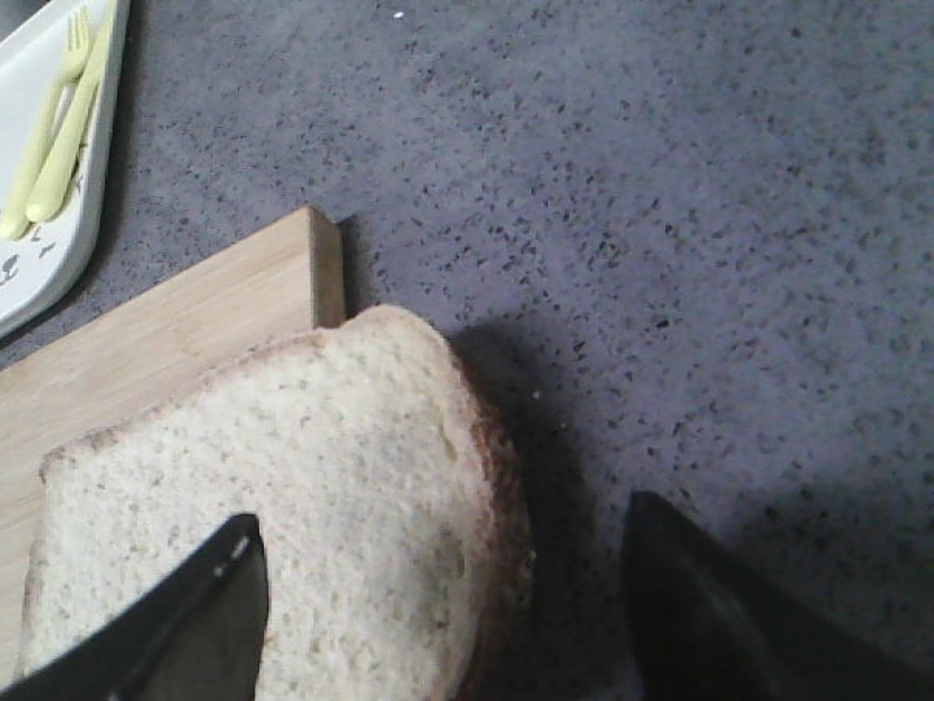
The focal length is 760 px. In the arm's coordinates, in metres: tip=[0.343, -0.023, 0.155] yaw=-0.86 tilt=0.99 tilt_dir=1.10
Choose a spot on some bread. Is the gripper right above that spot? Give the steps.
Bread: pixel (352, 433)
Going straight down, the gripper lands at: (543, 600)
Error right in the picture ≈ -0.038 m
Error up in the picture ≈ 0.038 m
Picture right, in the arm's axes = (cos(yaw), sin(yaw)) = (cos(-0.86), sin(-0.86)) = (0.652, -0.758)
Picture up, in the arm's axes = (-sin(yaw), cos(yaw)) = (0.758, 0.652)
Move = error right · picture right + error up · picture up = -0.038 · (0.652, -0.758) + 0.038 · (0.758, 0.652) = (0.004, 0.054) m
Goal = tip + move = (0.343, -0.023) + (0.004, 0.054) = (0.347, 0.031) m
Distance to move = √(0.004² + 0.054²) = 0.054 m
Lined up (within 0.02 m)? 0.054 ≥ 0.02, so no
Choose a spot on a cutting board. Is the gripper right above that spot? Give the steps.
Cutting board: pixel (274, 284)
Going straight down, the gripper lands at: (543, 600)
Error right in the picture ≈ -0.084 m
Error up in the picture ≈ 0.105 m
Picture right, in the arm's axes = (cos(yaw), sin(yaw)) = (cos(-0.86), sin(-0.86)) = (0.652, -0.758)
Picture up, in the arm's axes = (-sin(yaw), cos(yaw)) = (0.758, 0.652)
Move = error right · picture right + error up · picture up = -0.084 · (0.652, -0.758) + 0.105 · (0.758, 0.652) = (0.025, 0.132) m
Goal = tip + move = (0.343, -0.023) + (0.025, 0.132) = (0.368, 0.109) m
Distance to move = √(0.025² + 0.132²) = 0.134 m
Lined up (within 0.02 m)? 0.134 ≥ 0.02, so no
